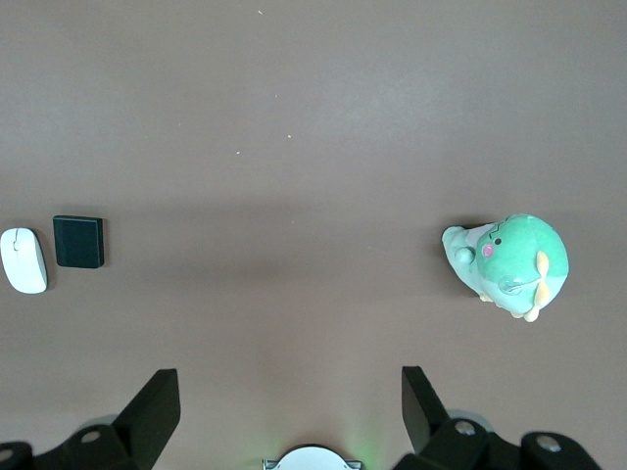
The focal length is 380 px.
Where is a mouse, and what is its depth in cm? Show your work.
Pixel: (24, 260)
Endpoints: (15, 228), (31, 293)
Size in pixels = sqrt((31 - 15)^2 + (293 - 228)^2) = 67 px
Actual size: about 11.1 cm
Distance = focal length * actual size / size in pixels = 380 * 11.1 / 67 = 63.0 cm
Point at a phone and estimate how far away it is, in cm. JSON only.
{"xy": [79, 242], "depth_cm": 60.6}
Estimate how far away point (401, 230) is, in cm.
61.2
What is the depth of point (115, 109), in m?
0.57
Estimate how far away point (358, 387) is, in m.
0.68
